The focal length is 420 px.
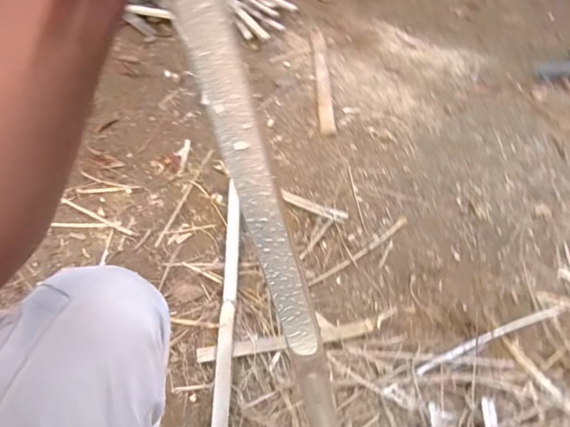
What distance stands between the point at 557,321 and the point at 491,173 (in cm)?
40.8

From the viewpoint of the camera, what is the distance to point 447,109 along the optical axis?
1.24 m

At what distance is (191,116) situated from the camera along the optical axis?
1160 millimetres

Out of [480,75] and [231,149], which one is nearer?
[231,149]

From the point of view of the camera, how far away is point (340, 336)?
760mm

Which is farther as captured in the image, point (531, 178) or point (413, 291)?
point (531, 178)

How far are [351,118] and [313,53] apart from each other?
33.6 cm

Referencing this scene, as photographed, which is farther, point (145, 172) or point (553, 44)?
point (553, 44)

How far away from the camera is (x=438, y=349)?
30.70 inches

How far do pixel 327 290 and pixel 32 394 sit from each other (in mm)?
599

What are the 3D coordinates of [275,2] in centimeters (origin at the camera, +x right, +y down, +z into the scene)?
(-3.4, -77.0, 153.4)

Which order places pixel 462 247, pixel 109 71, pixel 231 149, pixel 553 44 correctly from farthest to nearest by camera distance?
1. pixel 553 44
2. pixel 109 71
3. pixel 462 247
4. pixel 231 149

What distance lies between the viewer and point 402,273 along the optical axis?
885mm

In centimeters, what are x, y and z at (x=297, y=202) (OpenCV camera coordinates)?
(2.8, -2.5, 96.3)

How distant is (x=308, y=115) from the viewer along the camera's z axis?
1.19m

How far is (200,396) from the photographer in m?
0.69

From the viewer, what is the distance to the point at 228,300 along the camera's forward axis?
77.3 centimetres

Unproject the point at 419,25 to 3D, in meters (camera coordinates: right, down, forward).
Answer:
(0.500, -0.699, 1.568)

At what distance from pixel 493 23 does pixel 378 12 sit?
0.44 metres

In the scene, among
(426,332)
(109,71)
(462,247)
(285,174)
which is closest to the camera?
(426,332)

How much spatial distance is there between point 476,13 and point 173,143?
4.380 feet

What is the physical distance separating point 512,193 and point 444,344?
48.3 centimetres

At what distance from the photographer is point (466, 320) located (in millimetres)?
824
